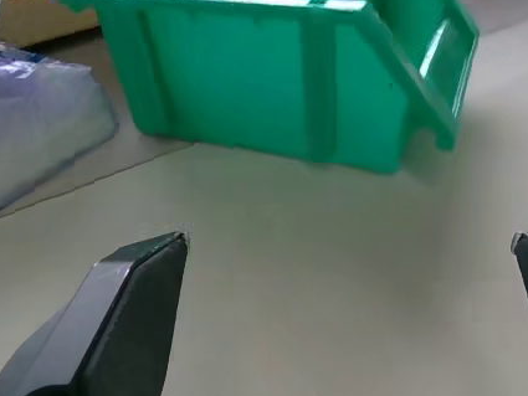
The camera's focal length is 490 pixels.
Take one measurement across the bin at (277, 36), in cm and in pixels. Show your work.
True size ~ 19.9 cm
Endpoints: (63, 4), (471, 66)
Apparent size = sqrt((471 - 63)**2 + (66 - 4)**2) = 413 px
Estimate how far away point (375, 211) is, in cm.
21.5
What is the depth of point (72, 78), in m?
0.23
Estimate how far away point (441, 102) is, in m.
0.22
